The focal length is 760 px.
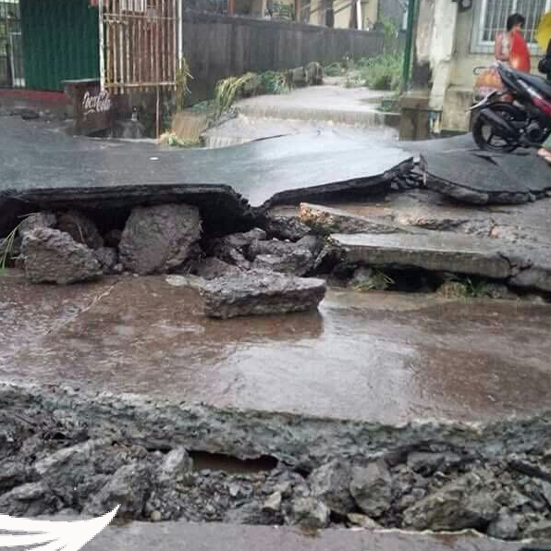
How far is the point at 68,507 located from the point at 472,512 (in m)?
1.20

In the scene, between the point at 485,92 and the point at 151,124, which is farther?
the point at 151,124

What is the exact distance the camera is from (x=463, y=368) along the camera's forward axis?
2.97 meters

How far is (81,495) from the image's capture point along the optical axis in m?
2.29

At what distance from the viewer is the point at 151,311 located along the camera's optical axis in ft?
11.8

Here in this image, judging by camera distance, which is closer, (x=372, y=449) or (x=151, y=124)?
(x=372, y=449)

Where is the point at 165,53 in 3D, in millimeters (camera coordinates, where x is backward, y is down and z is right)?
(-10950, -3147, -1564)

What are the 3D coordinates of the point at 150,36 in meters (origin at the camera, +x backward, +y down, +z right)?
(-10.46, -3.23, -1.69)

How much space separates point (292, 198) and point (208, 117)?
685 cm

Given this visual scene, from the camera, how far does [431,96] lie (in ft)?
34.9

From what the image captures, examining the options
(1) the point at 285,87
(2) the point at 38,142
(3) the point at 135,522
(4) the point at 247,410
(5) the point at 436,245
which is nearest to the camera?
(3) the point at 135,522

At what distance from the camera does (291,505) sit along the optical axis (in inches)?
88.1

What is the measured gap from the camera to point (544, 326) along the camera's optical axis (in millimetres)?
3532

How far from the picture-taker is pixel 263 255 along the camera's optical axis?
4354 millimetres

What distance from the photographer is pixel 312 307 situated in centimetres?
363

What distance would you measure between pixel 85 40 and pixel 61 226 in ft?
23.8

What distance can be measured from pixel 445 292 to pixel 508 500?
1883 millimetres

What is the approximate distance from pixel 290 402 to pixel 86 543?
84cm

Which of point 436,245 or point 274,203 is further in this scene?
point 274,203

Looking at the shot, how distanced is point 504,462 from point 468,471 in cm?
13

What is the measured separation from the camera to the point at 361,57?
23.9 meters

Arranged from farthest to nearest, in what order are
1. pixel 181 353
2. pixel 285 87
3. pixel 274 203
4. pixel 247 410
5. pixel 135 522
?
1. pixel 285 87
2. pixel 274 203
3. pixel 181 353
4. pixel 247 410
5. pixel 135 522

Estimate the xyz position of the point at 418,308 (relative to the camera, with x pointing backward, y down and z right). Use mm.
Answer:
(-3773, 163, 708)
